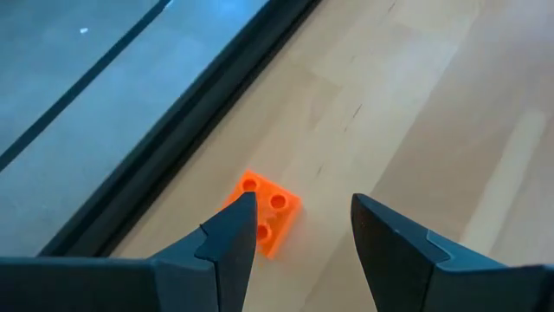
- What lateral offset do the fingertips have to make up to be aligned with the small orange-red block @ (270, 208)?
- Looks like 1.4 centimetres left.
